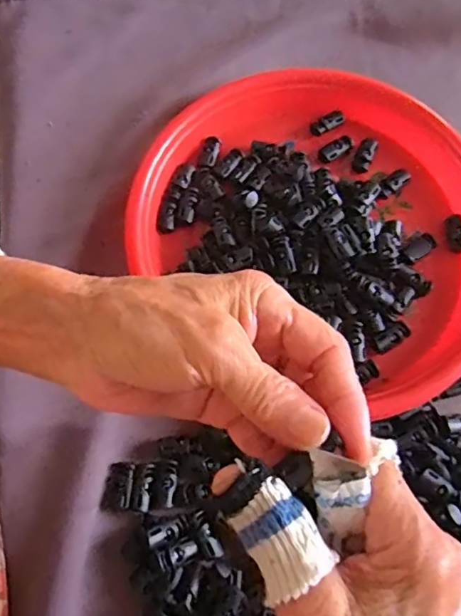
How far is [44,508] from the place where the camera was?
333 millimetres

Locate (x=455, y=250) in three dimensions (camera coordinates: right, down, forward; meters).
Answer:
(0.164, -0.042, 0.400)

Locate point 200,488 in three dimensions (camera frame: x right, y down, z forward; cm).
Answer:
(-1.8, 10.9, 34.6)

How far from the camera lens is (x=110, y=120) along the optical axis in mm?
416

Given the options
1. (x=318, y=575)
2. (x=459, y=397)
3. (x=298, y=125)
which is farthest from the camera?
(x=298, y=125)

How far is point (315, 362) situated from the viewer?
217mm

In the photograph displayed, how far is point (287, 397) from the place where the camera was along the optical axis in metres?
0.207

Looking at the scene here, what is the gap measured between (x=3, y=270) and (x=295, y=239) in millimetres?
208

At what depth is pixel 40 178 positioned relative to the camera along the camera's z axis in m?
0.406

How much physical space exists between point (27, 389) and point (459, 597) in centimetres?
27.4

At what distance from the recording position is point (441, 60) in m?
0.440

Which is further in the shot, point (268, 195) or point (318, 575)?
point (268, 195)

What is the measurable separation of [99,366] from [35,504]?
169 mm

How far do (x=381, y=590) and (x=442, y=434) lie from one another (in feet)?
0.620

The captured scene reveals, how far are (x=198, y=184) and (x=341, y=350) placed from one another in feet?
0.730

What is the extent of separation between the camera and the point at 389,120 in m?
0.410

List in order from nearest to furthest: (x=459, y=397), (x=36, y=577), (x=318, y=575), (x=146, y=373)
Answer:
(x=318, y=575)
(x=146, y=373)
(x=36, y=577)
(x=459, y=397)

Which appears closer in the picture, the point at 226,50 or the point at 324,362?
the point at 324,362

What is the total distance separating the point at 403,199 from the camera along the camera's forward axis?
41.1 centimetres

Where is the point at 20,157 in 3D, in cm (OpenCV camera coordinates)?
(-15.9, -11.5, 41.2)

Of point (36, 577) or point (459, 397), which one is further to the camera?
point (459, 397)

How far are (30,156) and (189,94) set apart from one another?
0.130 metres

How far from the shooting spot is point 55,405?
0.360m
